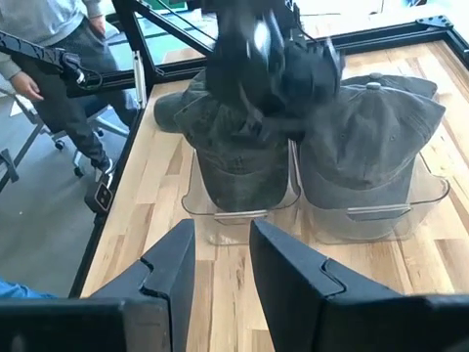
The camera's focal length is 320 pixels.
Is 'go left' good advice for getting the gripper to the hat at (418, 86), judging by the camera view?
Answer: no
If the gripper swept sideways toward the hat, which of its sides, right or left, would the gripper reach last, as seen from the camera?
Answer: right
